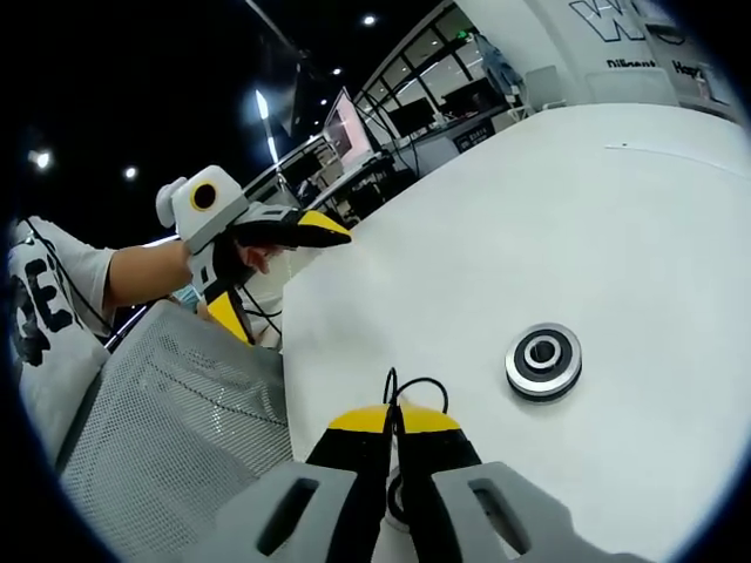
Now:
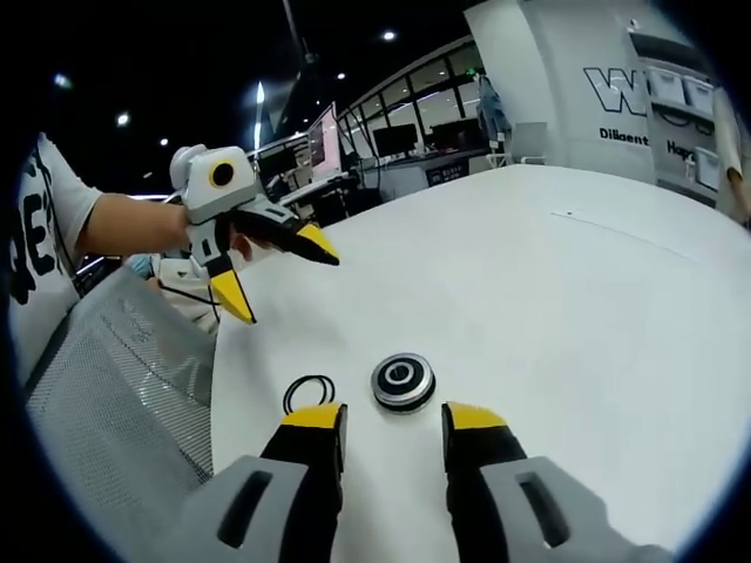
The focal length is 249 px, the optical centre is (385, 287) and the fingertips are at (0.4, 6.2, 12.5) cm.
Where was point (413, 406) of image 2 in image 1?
[561, 392]
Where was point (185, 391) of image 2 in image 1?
[262, 416]
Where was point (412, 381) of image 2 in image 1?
[560, 361]
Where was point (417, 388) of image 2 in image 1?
[567, 370]
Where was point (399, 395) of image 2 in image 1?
[545, 382]
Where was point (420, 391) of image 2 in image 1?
[571, 373]
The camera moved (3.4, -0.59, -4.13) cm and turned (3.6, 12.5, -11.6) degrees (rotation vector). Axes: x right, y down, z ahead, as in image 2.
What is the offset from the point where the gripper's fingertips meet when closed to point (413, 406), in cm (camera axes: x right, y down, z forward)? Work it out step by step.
Match in image 1: (561, 392)
Lens distortion: too large to triangulate
Depth ≈ 14.4 cm
Right of the camera ≈ 1.7 cm
Down from the camera ≈ 7.5 cm
From the fingertips = (right, down, depth) - fingertips = (1.7, 7.5, 14.4) - (0.4, 6.2, 12.5) = (1.3, 1.3, 1.9) cm
Is that point where the fingertips would close? no
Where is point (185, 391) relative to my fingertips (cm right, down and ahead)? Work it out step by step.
Match in image 1: (262, 416)
Lens distortion: too large to triangulate
Depth ≈ 19.0 cm
Right of the camera ≈ -22.1 cm
Down from the camera ≈ 11.4 cm
From the fingertips = (right, down, depth) - fingertips = (-22.1, 11.4, 19.0) - (0.4, 6.2, 12.5) = (-22.5, 5.2, 6.5) cm
Is that point where the fingertips would close? no
